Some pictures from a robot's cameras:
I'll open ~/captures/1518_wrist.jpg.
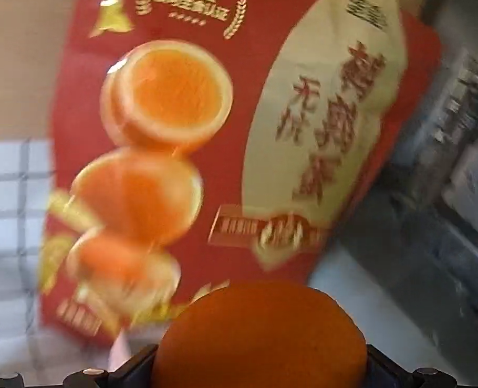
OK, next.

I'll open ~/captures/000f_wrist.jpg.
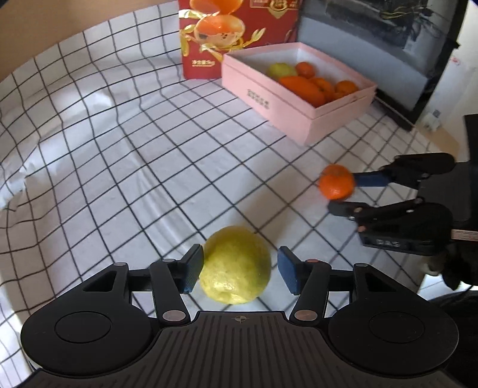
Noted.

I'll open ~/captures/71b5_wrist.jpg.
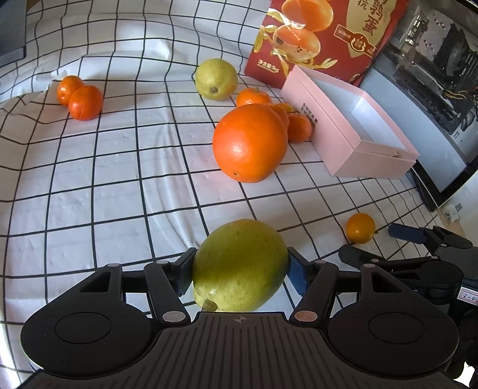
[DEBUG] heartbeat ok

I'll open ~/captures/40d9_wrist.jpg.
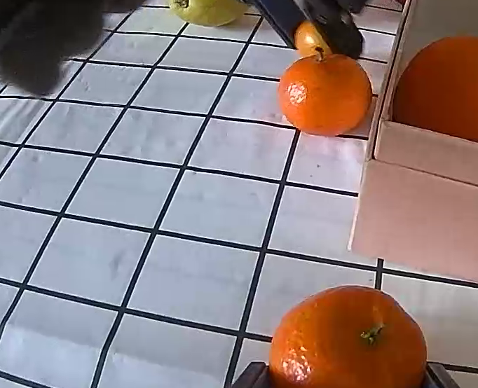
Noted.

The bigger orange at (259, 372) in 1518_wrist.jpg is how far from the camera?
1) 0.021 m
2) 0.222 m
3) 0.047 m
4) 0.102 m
4
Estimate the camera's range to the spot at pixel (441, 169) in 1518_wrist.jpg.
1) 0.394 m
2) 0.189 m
1
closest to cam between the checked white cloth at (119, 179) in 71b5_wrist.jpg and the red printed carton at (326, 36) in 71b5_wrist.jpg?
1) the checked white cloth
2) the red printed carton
1
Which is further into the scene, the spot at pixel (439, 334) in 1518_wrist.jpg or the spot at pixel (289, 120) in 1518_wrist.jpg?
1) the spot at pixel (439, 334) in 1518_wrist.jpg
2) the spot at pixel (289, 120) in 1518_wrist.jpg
1
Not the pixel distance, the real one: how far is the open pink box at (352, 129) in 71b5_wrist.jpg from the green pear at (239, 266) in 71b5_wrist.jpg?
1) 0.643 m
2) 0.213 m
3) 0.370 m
2
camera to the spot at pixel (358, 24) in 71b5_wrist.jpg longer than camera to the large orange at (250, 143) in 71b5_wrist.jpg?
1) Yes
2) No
1
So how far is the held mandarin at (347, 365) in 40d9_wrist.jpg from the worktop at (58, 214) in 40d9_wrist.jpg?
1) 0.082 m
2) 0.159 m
2
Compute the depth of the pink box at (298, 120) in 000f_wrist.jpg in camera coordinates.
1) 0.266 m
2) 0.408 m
1
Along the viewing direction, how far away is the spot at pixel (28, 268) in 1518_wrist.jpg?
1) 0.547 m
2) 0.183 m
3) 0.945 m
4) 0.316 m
4
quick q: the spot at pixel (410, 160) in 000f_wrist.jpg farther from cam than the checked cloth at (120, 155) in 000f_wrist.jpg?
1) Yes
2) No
2
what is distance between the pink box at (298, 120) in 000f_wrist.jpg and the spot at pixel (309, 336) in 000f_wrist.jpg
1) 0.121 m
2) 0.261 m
2
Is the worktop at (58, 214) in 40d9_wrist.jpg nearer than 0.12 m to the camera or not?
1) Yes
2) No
2
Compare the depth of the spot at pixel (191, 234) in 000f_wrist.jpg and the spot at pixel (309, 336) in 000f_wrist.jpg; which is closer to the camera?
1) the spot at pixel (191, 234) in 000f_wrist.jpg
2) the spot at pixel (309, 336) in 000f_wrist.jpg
2
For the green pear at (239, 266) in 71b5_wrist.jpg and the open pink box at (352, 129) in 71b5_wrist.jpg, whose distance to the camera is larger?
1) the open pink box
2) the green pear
1
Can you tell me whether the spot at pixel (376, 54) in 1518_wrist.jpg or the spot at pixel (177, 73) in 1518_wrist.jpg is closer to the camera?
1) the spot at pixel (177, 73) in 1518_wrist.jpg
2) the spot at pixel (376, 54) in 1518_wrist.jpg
1
